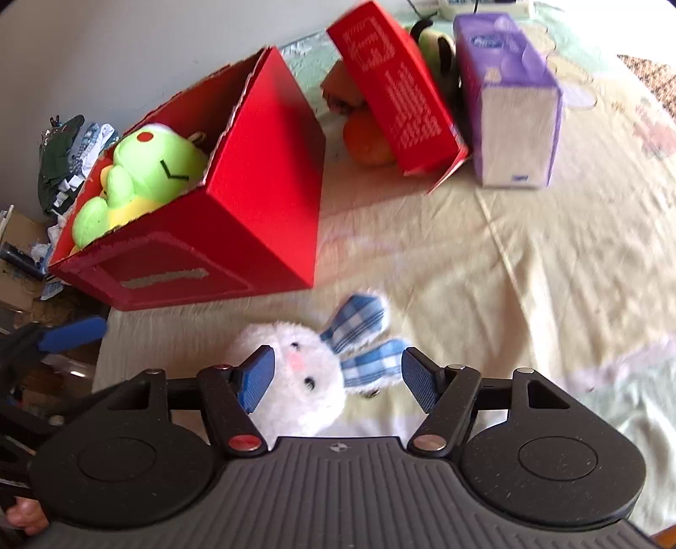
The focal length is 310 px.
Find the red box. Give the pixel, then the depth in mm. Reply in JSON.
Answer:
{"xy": [254, 203], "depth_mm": 185}

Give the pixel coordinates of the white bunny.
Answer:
(296, 376)

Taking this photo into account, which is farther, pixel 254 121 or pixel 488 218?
pixel 488 218

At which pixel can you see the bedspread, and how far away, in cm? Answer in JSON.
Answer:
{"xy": [528, 275], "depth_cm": 18.7}

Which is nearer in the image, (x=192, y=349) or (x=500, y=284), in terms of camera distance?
(x=500, y=284)

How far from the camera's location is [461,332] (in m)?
0.192

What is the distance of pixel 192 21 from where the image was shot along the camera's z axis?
0.453m

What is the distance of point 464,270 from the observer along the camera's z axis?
0.683ft

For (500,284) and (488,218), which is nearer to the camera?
(500,284)

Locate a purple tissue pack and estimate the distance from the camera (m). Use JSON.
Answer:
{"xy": [511, 97], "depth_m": 0.148}

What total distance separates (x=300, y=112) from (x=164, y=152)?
0.146 meters

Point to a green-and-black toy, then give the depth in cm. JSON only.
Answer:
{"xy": [440, 55], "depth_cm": 21.1}

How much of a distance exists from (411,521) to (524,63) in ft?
0.784

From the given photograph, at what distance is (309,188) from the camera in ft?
0.868

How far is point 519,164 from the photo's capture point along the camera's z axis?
194mm

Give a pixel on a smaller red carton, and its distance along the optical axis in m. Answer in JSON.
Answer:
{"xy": [402, 97], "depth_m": 0.172}

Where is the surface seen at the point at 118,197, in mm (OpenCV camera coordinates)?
(-204, -71, 233)

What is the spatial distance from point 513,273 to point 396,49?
6.61 inches

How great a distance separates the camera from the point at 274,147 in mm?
214

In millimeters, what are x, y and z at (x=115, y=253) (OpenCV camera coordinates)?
(-175, -16, 201)

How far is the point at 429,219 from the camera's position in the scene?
0.777ft

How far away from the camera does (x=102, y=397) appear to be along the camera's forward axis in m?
0.061

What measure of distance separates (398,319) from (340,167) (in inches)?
6.53
